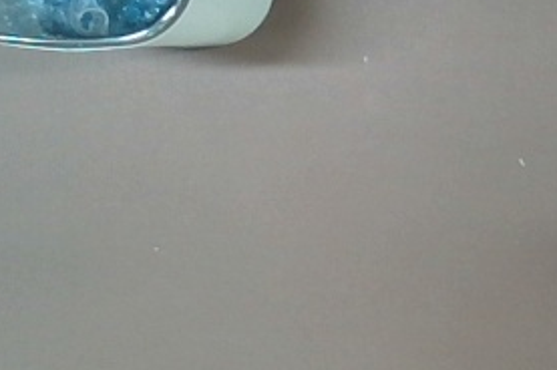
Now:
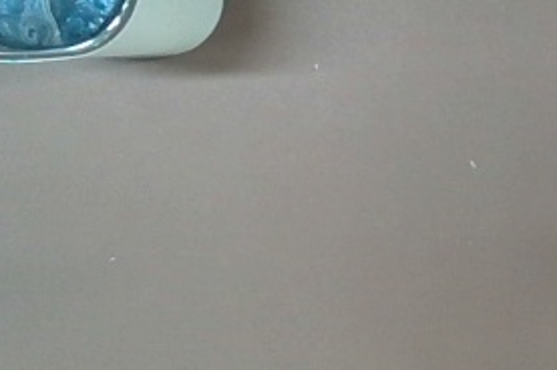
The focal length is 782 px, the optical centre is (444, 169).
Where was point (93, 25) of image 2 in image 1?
[149, 14]
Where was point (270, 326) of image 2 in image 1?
[312, 321]
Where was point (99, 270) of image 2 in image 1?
[143, 259]
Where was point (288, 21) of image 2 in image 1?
[338, 12]
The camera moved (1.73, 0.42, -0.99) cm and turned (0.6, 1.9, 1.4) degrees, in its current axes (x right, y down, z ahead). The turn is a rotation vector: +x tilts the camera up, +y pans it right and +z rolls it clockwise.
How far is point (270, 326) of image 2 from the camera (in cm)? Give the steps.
Same point in image 1: (312, 321)
Lens distortion: small
With the camera's turn undone = (312, 321) rotated by (-0.6, -1.9, -1.4) degrees = (289, 334)
Parallax in x = 289 - 270 = 19 px
Pixels from centre = 289 - 444 = -155 px
Depth = (focal length * move right - pixels from centre * move ahead) / parallax = (782 * 1.73 - (-155) * (-0.99)) / 19 = (1352.86 - 153.45) / 19 = 1199.41 / 19 = 63.1 cm
